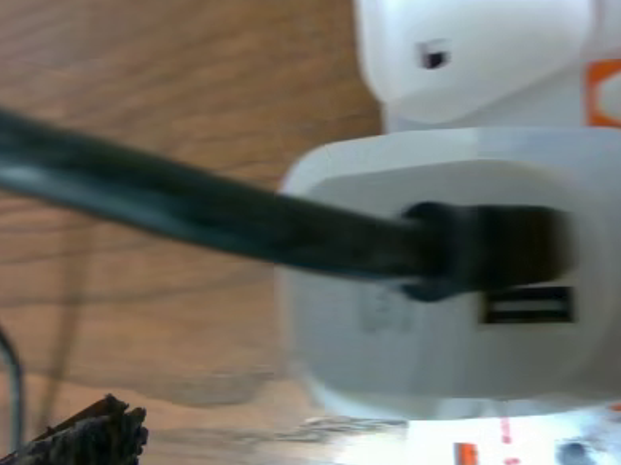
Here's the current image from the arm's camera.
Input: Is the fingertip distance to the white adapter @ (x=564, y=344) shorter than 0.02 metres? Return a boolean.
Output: false
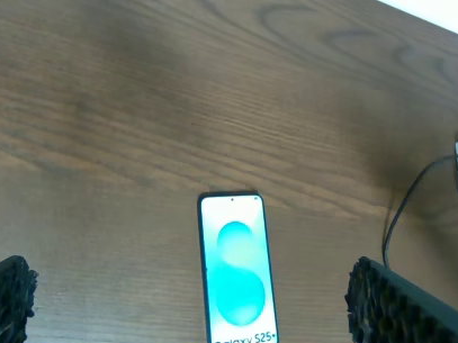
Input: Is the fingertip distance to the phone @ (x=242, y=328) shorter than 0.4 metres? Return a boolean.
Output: true
